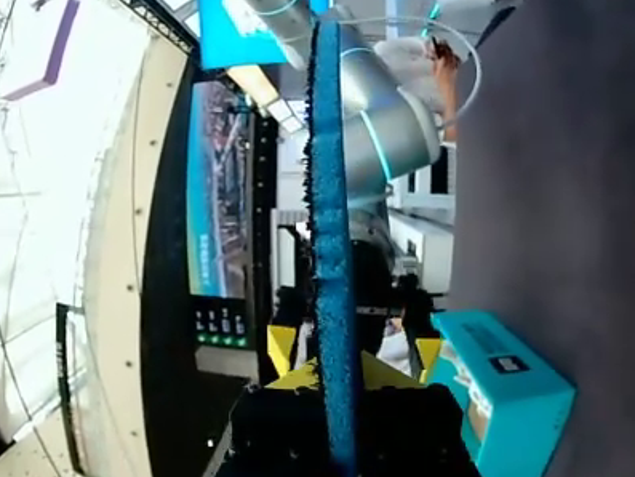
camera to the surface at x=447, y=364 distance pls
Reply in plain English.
The surface at x=447, y=364 has a depth from the camera of 71.1 cm.
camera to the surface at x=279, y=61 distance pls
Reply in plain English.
The surface at x=279, y=61 has a depth from the camera of 147.2 cm.
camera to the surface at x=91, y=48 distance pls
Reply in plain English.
The surface at x=91, y=48 has a depth from the camera of 343.9 cm.
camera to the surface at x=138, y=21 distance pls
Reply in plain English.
The surface at x=138, y=21 has a depth from the camera of 409.9 cm.
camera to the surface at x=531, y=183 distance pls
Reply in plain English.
The surface at x=531, y=183 has a depth from the camera of 50.5 cm.
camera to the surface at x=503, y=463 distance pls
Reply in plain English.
The surface at x=503, y=463 has a depth from the camera of 35.2 cm.
